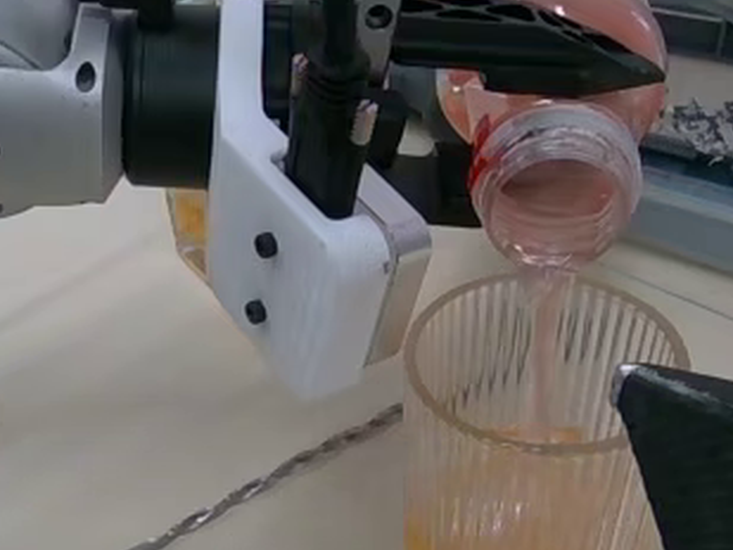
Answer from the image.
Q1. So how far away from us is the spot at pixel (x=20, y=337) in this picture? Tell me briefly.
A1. Estimated at 38.3 cm.

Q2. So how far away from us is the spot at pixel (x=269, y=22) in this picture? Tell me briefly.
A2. Estimated at 22.1 cm.

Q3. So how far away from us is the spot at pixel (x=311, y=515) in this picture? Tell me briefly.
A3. Estimated at 31.1 cm.

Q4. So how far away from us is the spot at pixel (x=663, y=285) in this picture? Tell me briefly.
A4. Estimated at 40.9 cm.

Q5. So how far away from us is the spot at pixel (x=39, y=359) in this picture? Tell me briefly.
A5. Estimated at 37.2 cm.

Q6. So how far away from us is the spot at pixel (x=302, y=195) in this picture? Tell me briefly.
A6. Estimated at 18.3 cm.

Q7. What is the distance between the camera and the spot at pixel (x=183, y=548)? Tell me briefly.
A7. Approximately 29.8 cm.

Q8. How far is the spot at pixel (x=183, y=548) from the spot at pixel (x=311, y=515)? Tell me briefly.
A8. approx 4.4 cm

